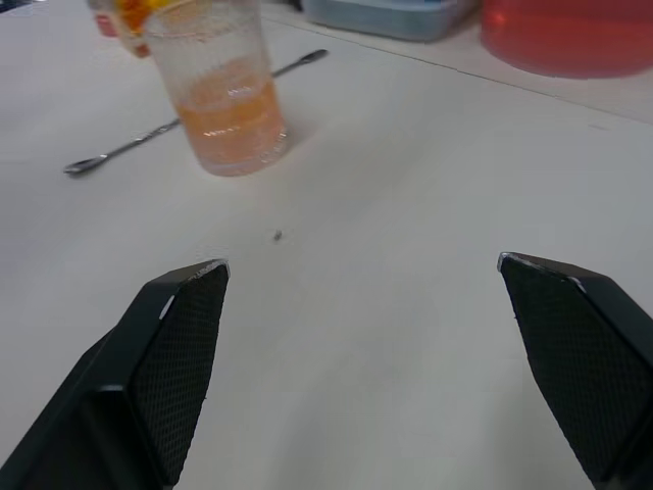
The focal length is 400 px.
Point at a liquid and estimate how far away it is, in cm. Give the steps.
Position in the image: (230, 114)
Endpoints: (214, 70), (255, 169)
Apparent size = √((255 - 214)² + (169 - 70)²) = 107 px
Real size ≈ 7.1 cm
Depth = focal length × real size / apparent size = 400 × 7.1 / 107 = 26.5 cm
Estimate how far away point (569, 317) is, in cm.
7.3
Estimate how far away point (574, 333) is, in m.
0.072
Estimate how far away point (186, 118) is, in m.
0.253
